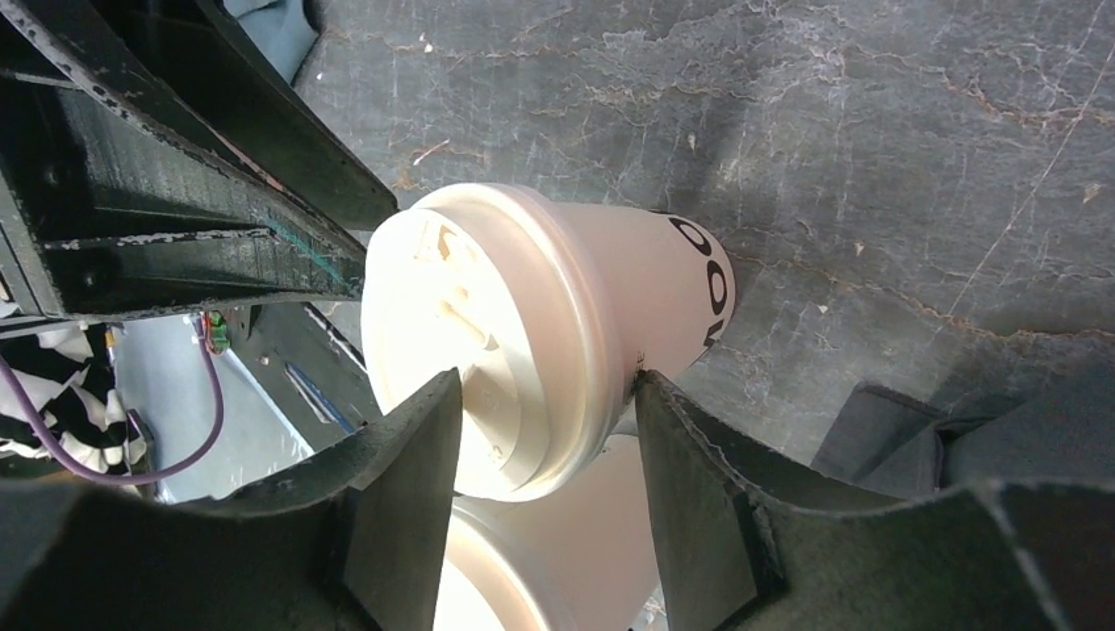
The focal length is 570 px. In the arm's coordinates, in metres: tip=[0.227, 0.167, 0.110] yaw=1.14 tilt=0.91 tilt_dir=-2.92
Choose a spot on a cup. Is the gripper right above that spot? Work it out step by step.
Cup: at (547, 295)
Going straight down, the gripper lands at: (548, 381)
Gap right in the picture ≈ 0.012 m
Gap up in the picture ≈ 0.026 m
Picture right, in the arm's axes = (cos(yaw), sin(yaw)) = (cos(1.14), sin(1.14)) = (0.418, 0.909)
Picture up, in the arm's axes = (-sin(yaw), cos(yaw)) = (-0.909, 0.418)
Move = gap right · picture right + gap up · picture up = 0.012 · (0.418, 0.909) + 0.026 · (-0.909, 0.418) = (-0.019, 0.022) m
Target = tip + move = (0.227, 0.167) + (-0.019, 0.022) = (0.208, 0.189) m
Length of the move = √((-0.019)² + 0.022²) = 0.029 m
Lined up (within 0.02 m)? 0.029 ≥ 0.02, so no
